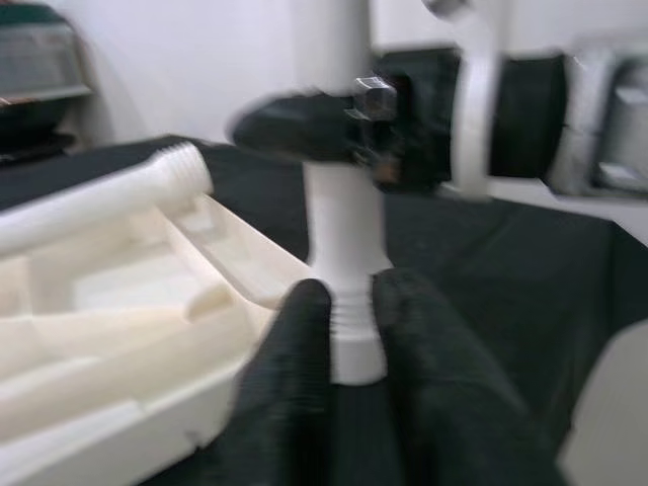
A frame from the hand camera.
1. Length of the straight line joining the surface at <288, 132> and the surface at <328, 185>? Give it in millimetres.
30 millimetres
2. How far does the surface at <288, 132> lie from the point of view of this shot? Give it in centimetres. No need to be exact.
17 centimetres
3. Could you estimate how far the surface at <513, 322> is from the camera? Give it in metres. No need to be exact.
0.27 metres
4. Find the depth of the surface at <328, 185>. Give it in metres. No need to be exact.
0.18 metres
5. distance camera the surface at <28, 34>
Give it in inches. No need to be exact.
34 inches
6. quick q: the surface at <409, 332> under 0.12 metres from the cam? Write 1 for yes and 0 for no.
1
